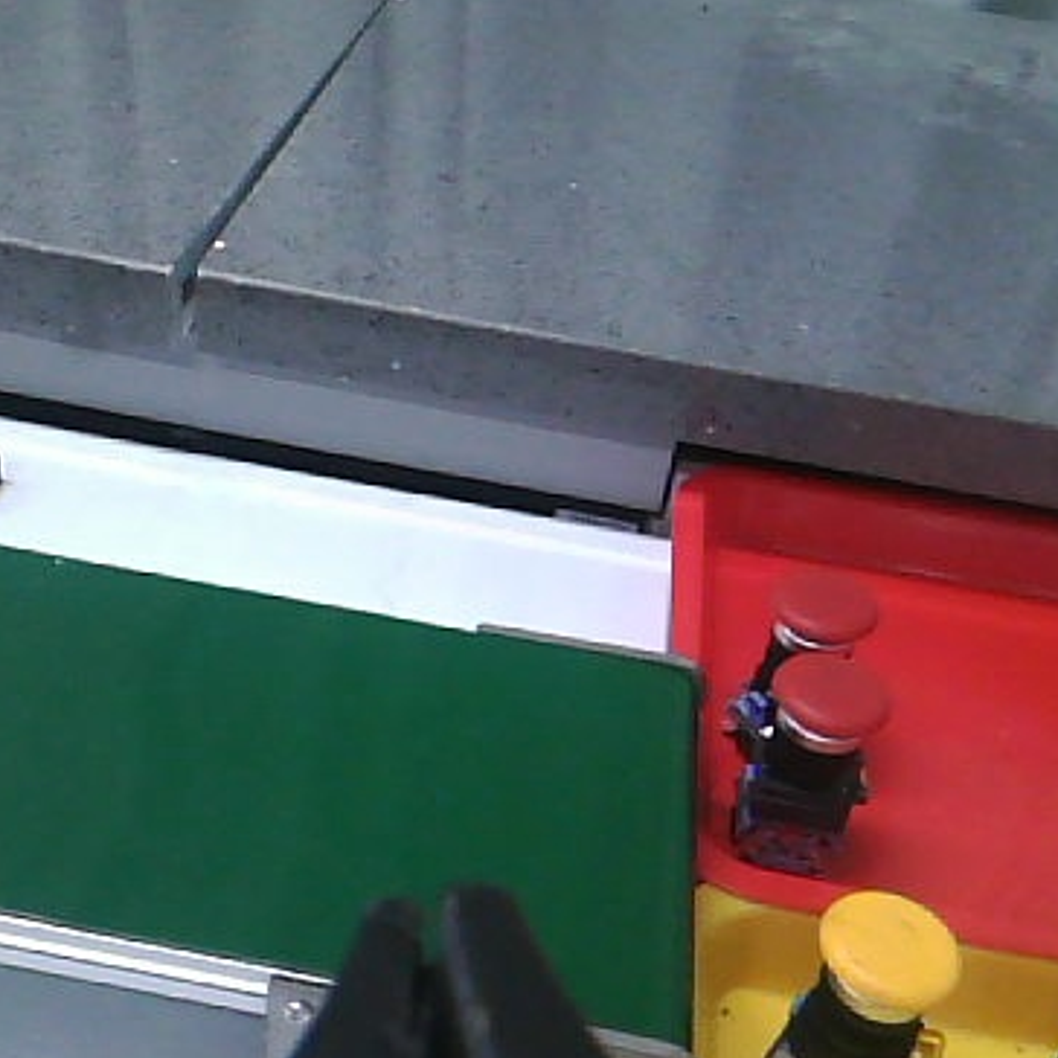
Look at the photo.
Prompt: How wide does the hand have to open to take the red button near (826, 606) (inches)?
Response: 1.4

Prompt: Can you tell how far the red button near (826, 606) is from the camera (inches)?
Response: 19.6

